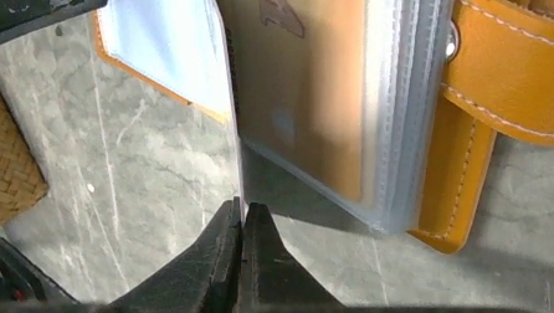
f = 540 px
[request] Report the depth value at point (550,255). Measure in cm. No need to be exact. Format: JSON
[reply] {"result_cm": 11}
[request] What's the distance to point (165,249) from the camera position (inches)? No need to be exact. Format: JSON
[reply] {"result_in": 10}
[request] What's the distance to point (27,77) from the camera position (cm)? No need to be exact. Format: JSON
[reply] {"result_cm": 30}
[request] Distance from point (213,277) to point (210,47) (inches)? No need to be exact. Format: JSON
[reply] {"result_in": 3}
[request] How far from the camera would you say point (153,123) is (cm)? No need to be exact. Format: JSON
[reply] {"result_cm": 21}
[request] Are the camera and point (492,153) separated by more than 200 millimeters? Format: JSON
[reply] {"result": false}
